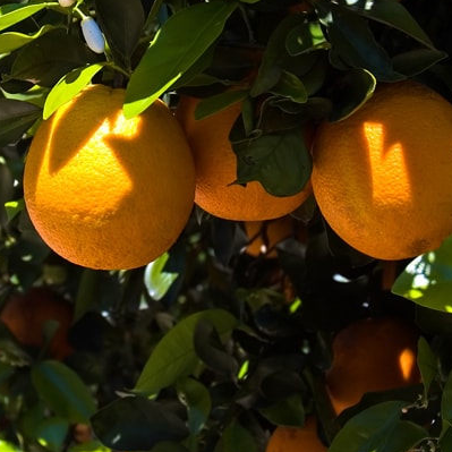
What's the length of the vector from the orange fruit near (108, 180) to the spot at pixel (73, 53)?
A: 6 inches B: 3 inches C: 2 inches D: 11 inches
B: 3 inches
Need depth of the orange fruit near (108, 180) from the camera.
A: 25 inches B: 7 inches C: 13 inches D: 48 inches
A: 25 inches
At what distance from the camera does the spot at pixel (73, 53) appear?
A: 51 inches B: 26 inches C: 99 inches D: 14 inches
B: 26 inches
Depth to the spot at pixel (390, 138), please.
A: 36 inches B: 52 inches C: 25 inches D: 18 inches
C: 25 inches
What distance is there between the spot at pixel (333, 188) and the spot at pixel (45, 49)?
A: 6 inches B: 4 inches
A: 6 inches
